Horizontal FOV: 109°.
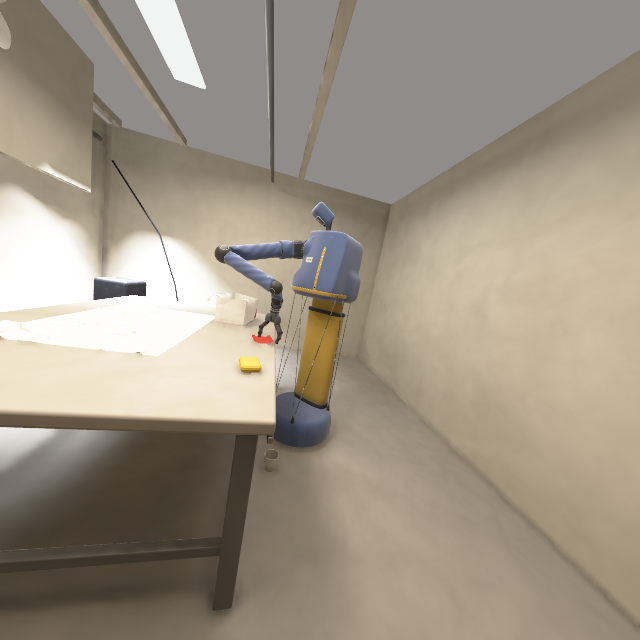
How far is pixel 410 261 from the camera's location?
10.196 feet

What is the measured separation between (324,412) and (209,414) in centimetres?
135.3

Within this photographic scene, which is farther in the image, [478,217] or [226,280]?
[226,280]

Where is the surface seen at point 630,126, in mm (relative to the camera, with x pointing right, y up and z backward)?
(1708, 1064, -1245)

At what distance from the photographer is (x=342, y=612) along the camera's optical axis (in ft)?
2.868

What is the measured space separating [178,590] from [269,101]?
290.7 cm

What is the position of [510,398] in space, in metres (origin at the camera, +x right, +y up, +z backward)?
(1.375, -0.567, -1.634)

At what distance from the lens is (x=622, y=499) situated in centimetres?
108.9

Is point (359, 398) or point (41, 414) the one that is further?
point (359, 398)

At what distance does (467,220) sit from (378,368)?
2.236 m

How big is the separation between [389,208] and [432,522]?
13.429ft

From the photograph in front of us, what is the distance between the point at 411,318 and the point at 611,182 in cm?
185.0

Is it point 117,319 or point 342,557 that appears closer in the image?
point 342,557

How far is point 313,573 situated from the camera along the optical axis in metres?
0.976

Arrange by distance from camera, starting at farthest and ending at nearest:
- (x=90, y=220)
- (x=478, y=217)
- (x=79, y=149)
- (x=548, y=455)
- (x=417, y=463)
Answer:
(x=90, y=220) > (x=79, y=149) > (x=478, y=217) > (x=417, y=463) > (x=548, y=455)

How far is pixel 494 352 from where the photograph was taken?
179.5cm

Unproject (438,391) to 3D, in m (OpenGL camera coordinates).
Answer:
(1.201, -0.725, -2.293)

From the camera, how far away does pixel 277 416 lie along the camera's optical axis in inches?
67.84

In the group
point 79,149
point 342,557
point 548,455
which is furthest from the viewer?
point 79,149

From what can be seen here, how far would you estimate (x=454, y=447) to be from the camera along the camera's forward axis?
2.021 metres

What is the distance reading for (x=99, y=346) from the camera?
968mm

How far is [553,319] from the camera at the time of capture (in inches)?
57.28

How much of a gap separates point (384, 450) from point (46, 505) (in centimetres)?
196.9
